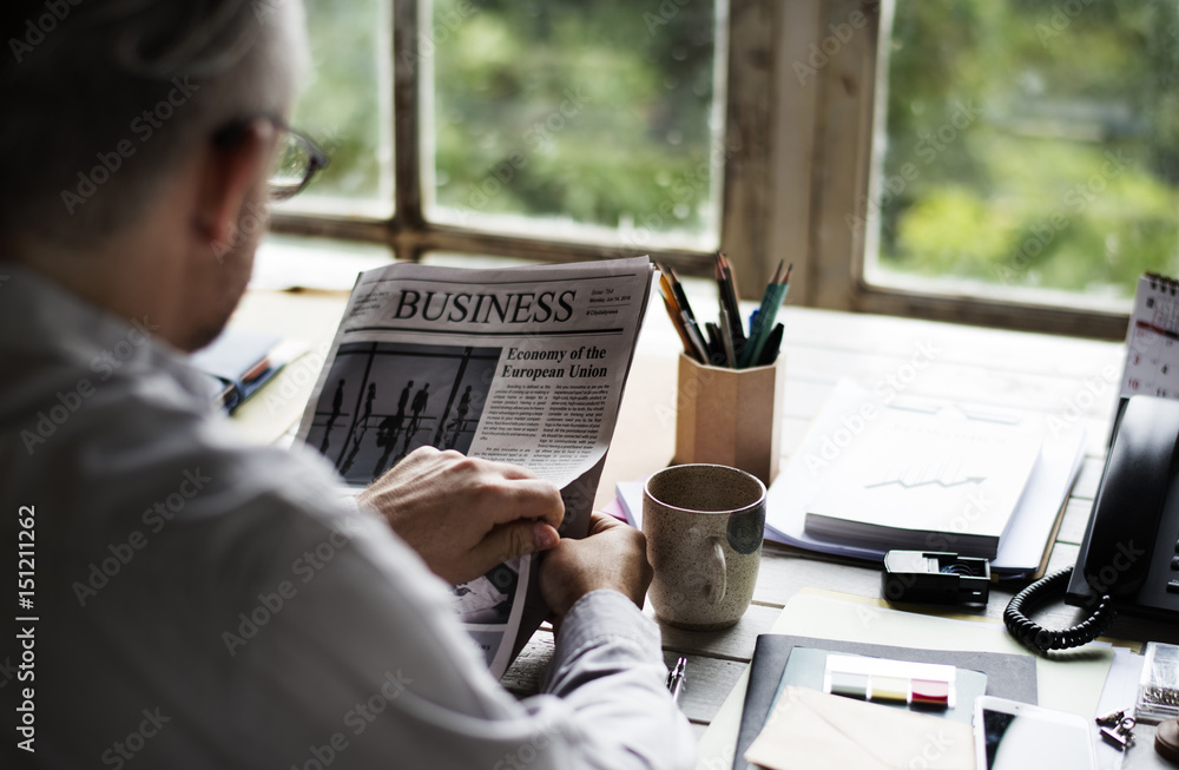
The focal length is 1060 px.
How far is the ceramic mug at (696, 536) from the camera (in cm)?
84.7
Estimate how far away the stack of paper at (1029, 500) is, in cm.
105.8
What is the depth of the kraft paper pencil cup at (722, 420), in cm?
109.0
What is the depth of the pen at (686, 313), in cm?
108.1
